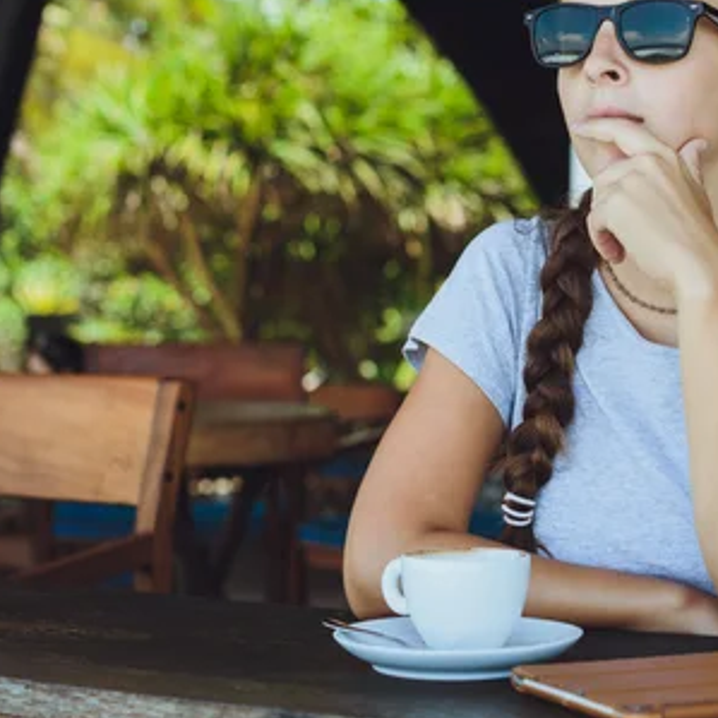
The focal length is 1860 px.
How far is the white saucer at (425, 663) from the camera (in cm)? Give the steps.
Endpoints: (331, 633), (582, 637)
True size: about 15.6 cm
Apparent size = sqrt((582 - 331)^2 + (637 - 633)^2) = 251 px
Depth = focal length * true size / apparent size = 1860 * 15.6 / 251 = 115.6 cm
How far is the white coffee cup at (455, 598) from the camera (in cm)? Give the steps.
Endpoints: (381, 593), (528, 593)
True size: about 9.3 cm
Apparent size = 528 - 381 = 147 px
Depth = focal length * true size / apparent size = 1860 * 9.3 / 147 = 117.7 cm
